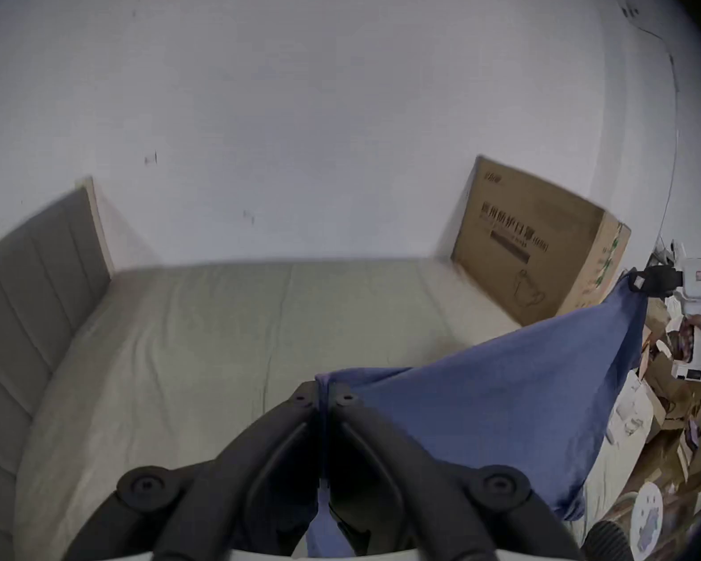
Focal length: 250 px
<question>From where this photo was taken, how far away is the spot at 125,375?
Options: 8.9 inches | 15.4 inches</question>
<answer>15.4 inches</answer>
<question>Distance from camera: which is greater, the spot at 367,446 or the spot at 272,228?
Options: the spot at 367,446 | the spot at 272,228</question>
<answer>the spot at 272,228</answer>
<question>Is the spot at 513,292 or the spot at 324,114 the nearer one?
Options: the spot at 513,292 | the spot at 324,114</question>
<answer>the spot at 324,114</answer>
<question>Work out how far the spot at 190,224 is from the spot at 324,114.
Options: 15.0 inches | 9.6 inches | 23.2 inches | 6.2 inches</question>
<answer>23.2 inches</answer>
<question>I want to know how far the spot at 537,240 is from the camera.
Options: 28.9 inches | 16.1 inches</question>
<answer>28.9 inches</answer>
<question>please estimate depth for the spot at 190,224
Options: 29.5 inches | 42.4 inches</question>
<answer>29.5 inches</answer>
